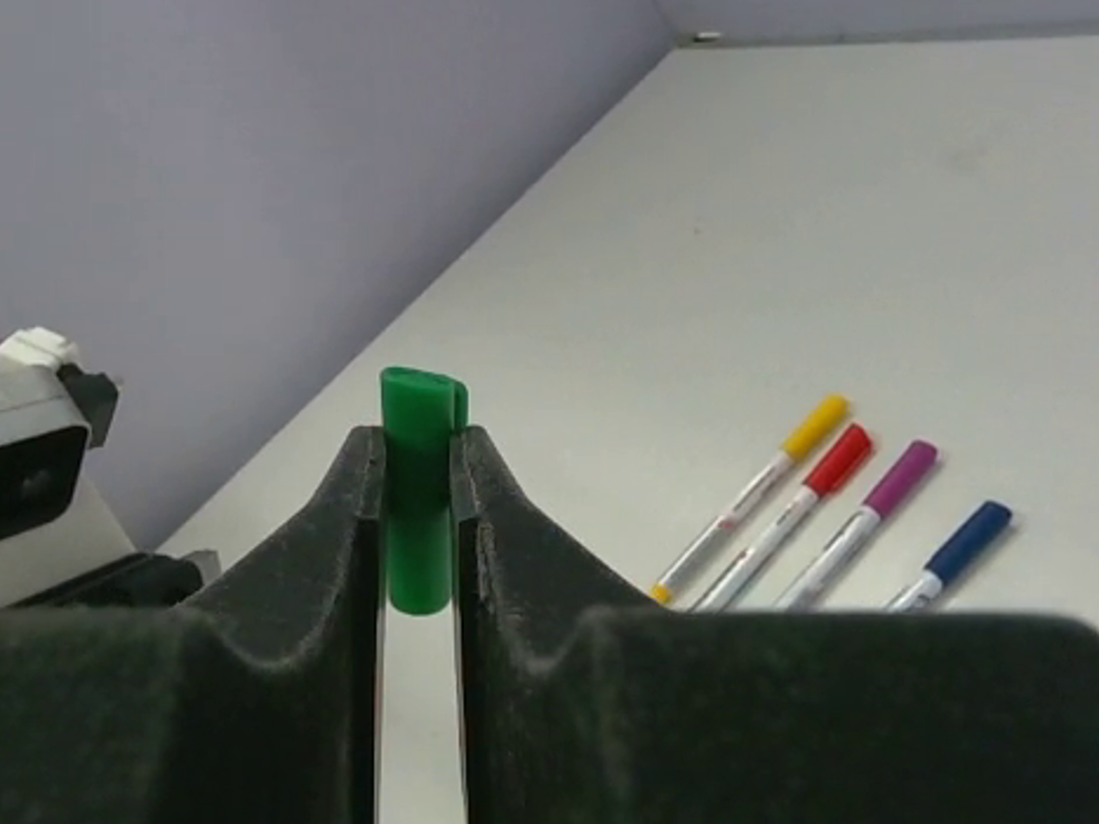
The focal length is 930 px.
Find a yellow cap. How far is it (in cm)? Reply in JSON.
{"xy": [827, 415], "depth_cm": 46.6}
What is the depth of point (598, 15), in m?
0.89
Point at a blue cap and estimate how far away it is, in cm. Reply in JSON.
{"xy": [989, 521], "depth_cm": 37.8}
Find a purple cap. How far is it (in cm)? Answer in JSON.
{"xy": [916, 462], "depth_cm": 41.8}
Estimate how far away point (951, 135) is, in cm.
57.5
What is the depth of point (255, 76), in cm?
75.7
